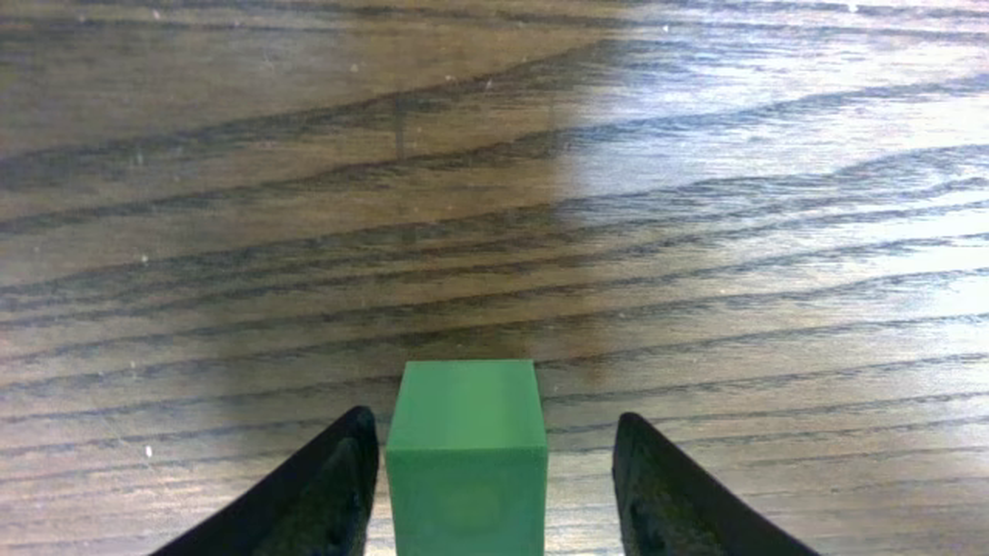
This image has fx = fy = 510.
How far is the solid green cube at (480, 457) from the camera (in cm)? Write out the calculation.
Physical size ~ 2.5 cm
Edges: (387, 457), (546, 457)
Size in pixels = 546 - 387 = 159 px
Depth = focal length * physical size / size in pixels = 510 * 2.5 / 159 = 8.0 cm
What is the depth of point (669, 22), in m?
0.08
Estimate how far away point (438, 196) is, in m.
0.09
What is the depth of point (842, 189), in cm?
9.1
